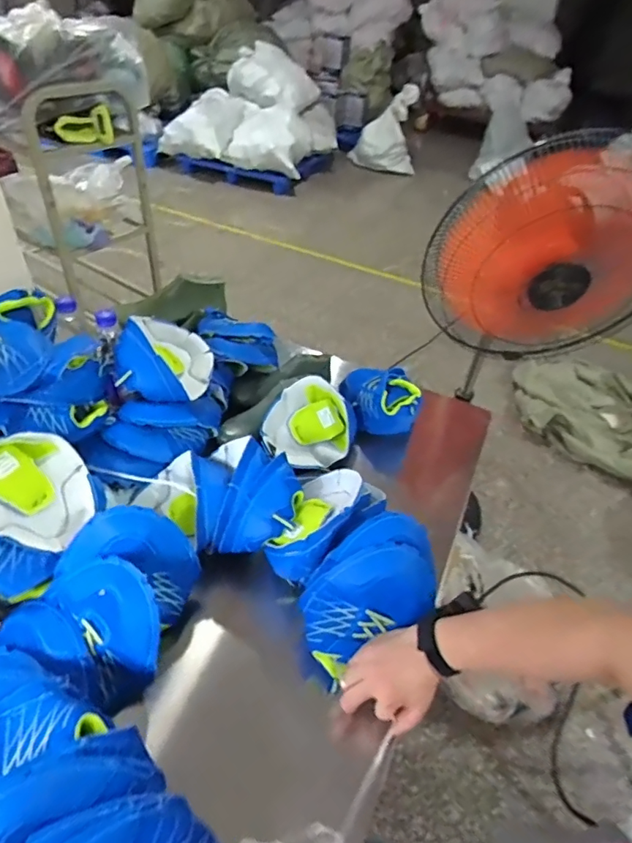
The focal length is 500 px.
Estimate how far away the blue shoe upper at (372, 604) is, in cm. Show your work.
Edges: (306, 642), (428, 537)
True span ≈ 20.2 cm
Apparent span = √((428 - 306)² + (642 - 537)²) = 161 px
Depth = focal length × true span / apparent span = 500 × 20.2 / 161 = 62.7 cm
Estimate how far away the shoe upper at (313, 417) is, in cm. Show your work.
Edges: (275, 402), (348, 453)
True span ≈ 16.4 cm
Apparent span = √((348 - 275)² + (453 - 402)²) = 89 px
Depth = focal length × true span / apparent span = 500 × 16.4 / 89 = 92.1 cm
